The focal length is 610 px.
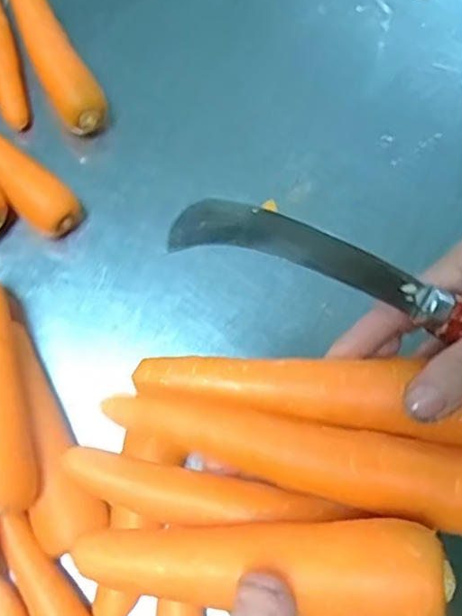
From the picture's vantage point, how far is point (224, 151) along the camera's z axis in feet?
1.721

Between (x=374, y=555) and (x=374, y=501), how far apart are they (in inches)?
1.37

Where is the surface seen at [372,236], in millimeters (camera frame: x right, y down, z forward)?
(113, -56, 512)

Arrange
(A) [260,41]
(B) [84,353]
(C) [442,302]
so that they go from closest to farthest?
(C) [442,302] < (B) [84,353] < (A) [260,41]

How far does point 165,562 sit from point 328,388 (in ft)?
0.330

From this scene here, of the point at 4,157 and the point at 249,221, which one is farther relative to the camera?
the point at 4,157

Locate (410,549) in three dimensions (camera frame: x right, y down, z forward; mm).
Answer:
(63, 85, 213)

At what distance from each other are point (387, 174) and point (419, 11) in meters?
0.163

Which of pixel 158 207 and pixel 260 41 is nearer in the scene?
pixel 158 207

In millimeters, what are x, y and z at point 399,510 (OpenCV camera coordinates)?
(69, 83, 249)

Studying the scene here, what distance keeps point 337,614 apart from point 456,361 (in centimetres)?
10.8

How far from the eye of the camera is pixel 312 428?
25.6 centimetres

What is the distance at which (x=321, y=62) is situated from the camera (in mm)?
562

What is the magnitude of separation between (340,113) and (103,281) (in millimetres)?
246

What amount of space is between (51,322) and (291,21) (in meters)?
0.341

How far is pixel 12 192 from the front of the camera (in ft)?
1.538

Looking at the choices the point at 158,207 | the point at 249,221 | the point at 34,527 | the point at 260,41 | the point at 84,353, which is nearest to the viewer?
the point at 249,221

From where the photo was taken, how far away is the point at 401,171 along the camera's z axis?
53.2cm

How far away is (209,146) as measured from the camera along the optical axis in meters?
0.525

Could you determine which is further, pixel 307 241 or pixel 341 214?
pixel 341 214

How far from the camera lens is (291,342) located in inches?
18.60

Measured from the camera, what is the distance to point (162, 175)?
1.687 feet

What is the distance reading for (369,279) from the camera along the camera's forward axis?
260 mm
